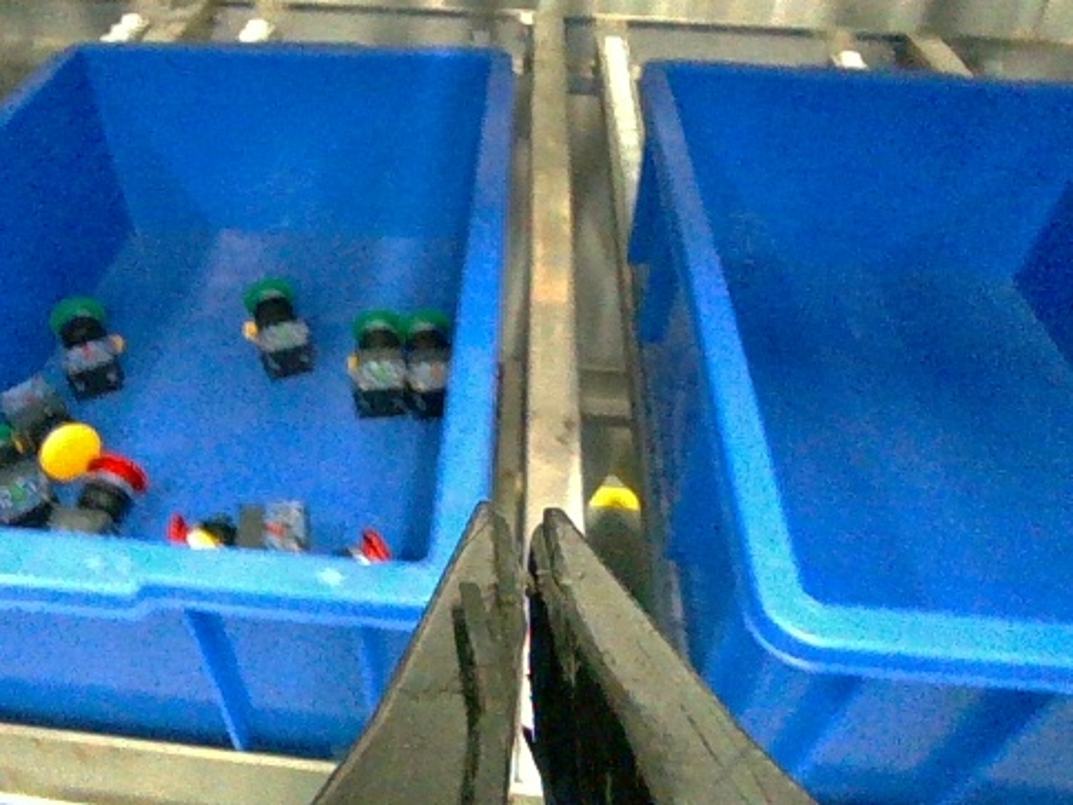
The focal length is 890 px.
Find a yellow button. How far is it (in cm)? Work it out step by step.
Pixel: (67, 449)
Opposite edges: (46, 474), (92, 429)
Size in pixels = sqrt((92 - 46)^2 + (474 - 429)^2) = 64 px
Actual size: about 3.8 cm
Depth = focal length * actual size / size in pixels = 890 * 3.8 / 64 = 52.8 cm
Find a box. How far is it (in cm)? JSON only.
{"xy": [734, 457], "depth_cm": 35.3}
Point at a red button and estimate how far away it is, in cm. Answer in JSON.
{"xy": [116, 480], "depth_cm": 53.4}
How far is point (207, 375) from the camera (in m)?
0.647
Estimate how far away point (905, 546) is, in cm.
53.9
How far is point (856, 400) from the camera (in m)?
0.638
